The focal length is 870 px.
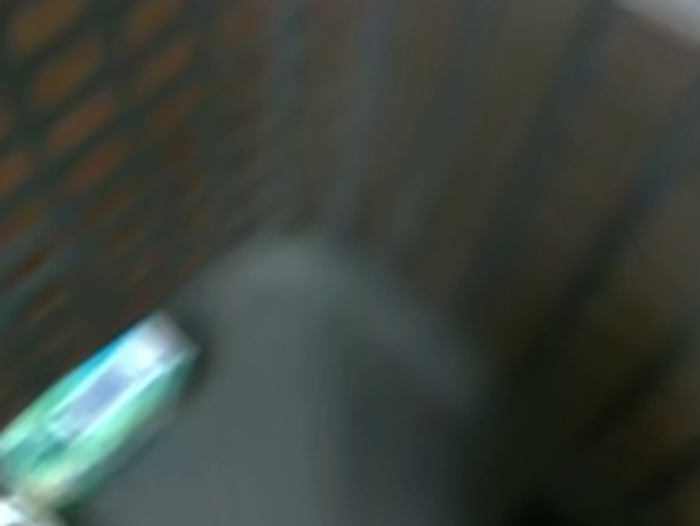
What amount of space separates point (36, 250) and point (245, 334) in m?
0.121

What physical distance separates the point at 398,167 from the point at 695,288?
119 mm

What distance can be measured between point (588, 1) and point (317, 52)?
10.5cm

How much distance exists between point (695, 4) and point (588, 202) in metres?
0.080

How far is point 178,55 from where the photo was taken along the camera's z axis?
28.3 cm

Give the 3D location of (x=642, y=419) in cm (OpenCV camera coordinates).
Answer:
(10.0, 5.5, 32.7)

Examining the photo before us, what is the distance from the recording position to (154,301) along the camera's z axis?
0.368 m

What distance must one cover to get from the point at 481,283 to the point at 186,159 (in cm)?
12.6

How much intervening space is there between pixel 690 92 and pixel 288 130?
0.158 m

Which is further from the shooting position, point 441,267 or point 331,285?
point 331,285

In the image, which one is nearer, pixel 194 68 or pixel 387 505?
pixel 194 68

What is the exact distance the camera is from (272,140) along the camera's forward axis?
35.5cm

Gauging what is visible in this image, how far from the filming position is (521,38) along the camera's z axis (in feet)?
0.889

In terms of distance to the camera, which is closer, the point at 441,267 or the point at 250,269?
the point at 441,267

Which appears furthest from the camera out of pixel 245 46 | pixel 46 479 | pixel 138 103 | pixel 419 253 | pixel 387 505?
pixel 419 253

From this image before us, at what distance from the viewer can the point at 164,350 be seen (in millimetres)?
352

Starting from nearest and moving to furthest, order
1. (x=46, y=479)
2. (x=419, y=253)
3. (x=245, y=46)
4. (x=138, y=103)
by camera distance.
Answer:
(x=138, y=103) < (x=245, y=46) < (x=46, y=479) < (x=419, y=253)

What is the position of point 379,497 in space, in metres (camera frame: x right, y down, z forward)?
(0.010, 0.092, 0.353)

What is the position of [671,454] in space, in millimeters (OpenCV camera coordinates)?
(110, 66, 326)

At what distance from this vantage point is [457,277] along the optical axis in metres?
0.367

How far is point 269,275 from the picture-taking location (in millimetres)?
396

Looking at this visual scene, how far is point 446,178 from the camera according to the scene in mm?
336

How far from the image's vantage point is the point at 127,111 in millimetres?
279
